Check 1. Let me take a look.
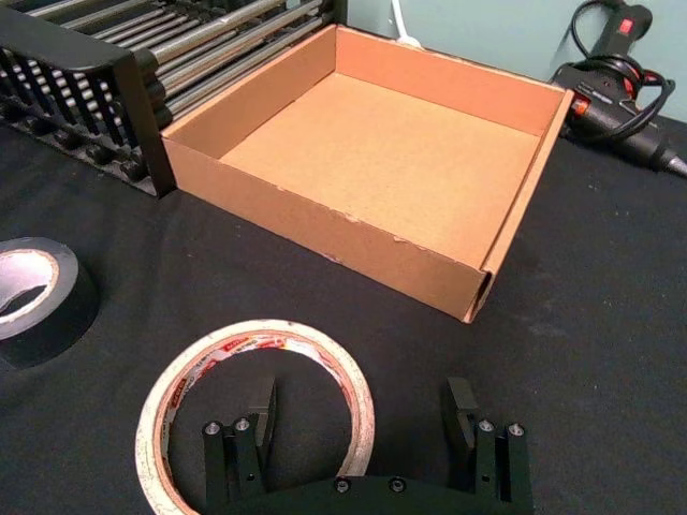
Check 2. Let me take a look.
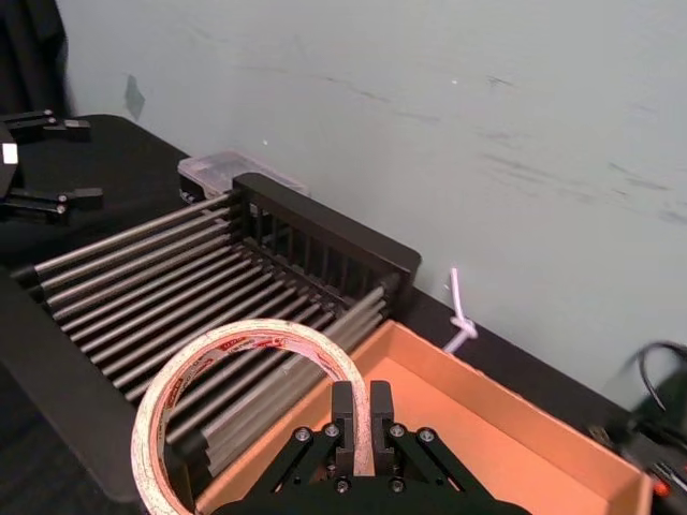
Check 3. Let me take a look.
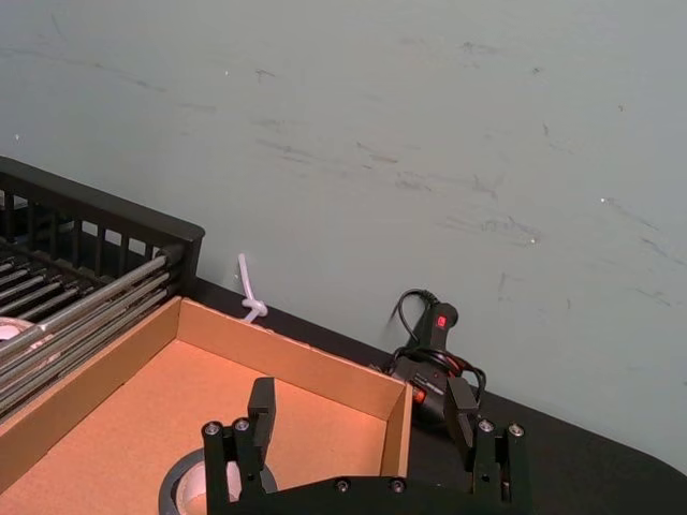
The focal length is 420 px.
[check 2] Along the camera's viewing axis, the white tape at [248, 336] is 19.4 centimetres out.
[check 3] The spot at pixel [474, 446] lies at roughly 15.1 centimetres from the camera.
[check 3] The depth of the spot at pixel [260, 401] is 16.4 centimetres.
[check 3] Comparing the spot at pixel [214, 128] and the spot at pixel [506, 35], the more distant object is the spot at pixel [214, 128].
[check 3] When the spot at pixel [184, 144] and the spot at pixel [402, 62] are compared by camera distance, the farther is the spot at pixel [184, 144].
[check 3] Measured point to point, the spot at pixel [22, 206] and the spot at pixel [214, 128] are 19.2 centimetres apart.
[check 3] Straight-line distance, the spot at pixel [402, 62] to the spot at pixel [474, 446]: 30.2 centimetres.
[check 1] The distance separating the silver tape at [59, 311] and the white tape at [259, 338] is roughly 8.7 centimetres.
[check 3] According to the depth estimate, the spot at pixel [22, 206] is 38.9 centimetres from the camera.
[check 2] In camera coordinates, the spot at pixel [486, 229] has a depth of 38.7 centimetres.
